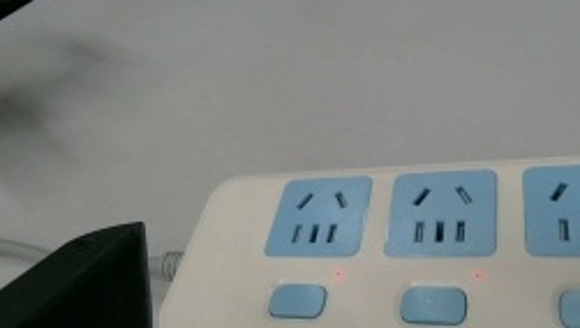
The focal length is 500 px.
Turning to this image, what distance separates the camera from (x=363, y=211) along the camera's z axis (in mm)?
167

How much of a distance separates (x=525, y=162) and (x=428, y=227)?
0.129ft

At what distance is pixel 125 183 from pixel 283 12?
15.9cm

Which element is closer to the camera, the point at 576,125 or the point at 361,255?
the point at 361,255

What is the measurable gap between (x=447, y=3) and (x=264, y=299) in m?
0.212

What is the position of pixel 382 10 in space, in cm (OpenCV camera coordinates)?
(5.7, -9.3, 30.9)

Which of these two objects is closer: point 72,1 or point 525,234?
point 525,234

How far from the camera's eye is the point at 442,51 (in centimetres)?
25.9

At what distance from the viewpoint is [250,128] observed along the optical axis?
275mm

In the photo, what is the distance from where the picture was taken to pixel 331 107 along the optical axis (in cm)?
26.1

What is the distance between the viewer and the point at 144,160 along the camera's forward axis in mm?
290

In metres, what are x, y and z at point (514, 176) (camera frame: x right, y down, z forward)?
(0.072, 0.004, 0.155)

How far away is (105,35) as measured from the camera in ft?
1.440

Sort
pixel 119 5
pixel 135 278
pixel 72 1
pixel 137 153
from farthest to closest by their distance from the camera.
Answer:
pixel 72 1, pixel 119 5, pixel 137 153, pixel 135 278

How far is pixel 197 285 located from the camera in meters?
0.173

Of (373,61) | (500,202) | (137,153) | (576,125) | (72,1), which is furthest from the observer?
(72,1)

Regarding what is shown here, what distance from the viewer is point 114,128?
32.7 centimetres

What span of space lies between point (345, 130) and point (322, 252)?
0.096 m

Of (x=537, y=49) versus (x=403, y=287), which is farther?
(x=537, y=49)

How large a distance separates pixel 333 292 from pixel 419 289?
0.026 metres

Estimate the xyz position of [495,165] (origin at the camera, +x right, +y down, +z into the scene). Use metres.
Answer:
(0.068, 0.000, 0.161)

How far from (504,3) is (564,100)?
0.086 meters

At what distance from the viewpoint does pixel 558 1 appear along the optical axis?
0.831 ft
